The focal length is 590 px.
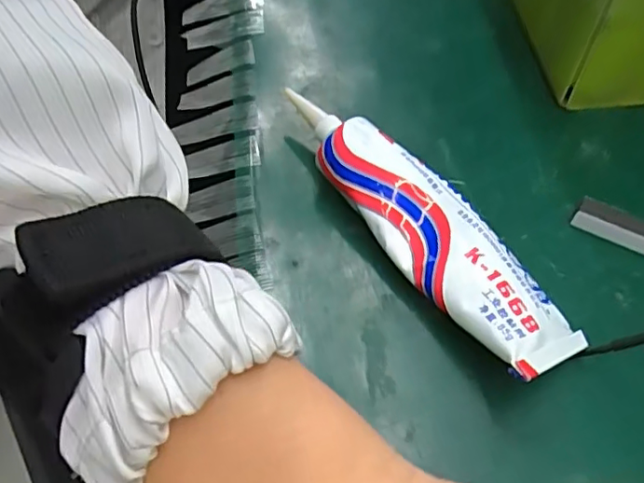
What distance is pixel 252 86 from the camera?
0.325 m

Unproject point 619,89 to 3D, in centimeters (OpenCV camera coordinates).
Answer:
(15.3, -7.8, 30.5)

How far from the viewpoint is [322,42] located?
34.2 centimetres

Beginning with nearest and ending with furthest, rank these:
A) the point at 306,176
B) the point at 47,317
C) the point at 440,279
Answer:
the point at 47,317 → the point at 440,279 → the point at 306,176

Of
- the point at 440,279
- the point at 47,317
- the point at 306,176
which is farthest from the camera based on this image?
the point at 306,176

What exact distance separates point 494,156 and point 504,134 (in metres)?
0.016

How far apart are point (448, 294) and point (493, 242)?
3.0 cm

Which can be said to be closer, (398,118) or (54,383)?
(54,383)

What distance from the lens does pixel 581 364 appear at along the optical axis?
0.235m

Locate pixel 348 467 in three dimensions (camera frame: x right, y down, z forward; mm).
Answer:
(6, 49, 127)

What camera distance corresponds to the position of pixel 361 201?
258mm

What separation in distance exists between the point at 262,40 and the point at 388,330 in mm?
191

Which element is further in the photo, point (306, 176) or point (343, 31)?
point (343, 31)

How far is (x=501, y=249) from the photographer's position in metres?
0.239

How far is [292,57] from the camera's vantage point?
1.089 ft

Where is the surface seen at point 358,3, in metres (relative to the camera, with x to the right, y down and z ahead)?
(0.022, -0.147, 0.363)

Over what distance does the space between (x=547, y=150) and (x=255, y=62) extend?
0.166m

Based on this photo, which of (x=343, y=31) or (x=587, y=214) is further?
(x=343, y=31)

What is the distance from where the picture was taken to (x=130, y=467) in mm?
122

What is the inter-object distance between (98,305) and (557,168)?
240 millimetres

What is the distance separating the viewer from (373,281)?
26.0 centimetres

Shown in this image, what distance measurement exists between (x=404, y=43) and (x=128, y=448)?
0.279 metres

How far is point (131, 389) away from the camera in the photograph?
0.393 ft
